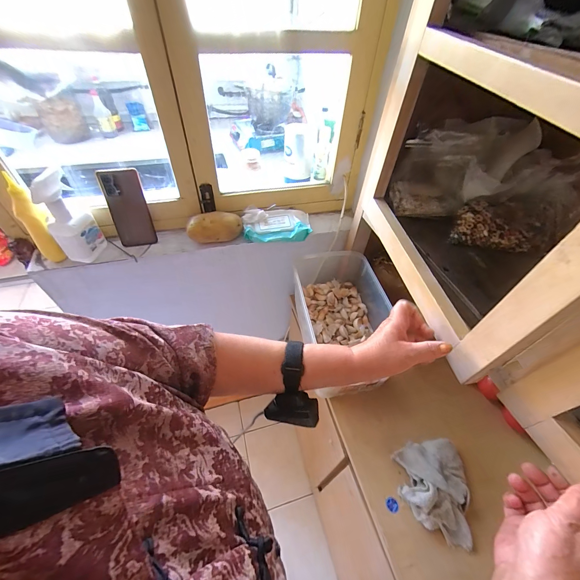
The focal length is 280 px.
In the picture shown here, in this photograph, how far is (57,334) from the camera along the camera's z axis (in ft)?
0.697

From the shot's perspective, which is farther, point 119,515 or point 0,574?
point 119,515

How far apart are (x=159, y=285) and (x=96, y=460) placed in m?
0.604

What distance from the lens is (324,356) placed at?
0.358 meters

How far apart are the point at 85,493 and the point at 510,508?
42.7 centimetres

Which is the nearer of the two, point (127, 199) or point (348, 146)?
point (127, 199)

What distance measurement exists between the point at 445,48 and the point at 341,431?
683 mm

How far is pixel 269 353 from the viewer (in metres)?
0.359

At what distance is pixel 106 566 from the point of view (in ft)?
0.423

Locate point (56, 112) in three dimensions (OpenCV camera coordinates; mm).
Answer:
(-1197, -908, 1419)

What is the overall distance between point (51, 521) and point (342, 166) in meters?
0.749

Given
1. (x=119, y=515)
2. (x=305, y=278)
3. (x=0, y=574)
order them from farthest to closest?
(x=305, y=278), (x=119, y=515), (x=0, y=574)

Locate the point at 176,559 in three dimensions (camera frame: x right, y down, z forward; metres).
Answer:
(-0.071, 0.169, 0.174)

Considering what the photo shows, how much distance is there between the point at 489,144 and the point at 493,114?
2.80 inches

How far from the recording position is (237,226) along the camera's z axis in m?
0.661

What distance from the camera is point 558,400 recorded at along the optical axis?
0.288 meters

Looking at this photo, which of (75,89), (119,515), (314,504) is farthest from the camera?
(75,89)

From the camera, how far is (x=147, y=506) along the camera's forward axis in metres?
0.175

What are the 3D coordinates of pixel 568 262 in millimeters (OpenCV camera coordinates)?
(238, -23, 237)

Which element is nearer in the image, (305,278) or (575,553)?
(575,553)

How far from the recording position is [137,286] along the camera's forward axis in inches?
26.64

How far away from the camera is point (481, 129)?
592 mm

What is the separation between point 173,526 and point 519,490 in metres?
0.377
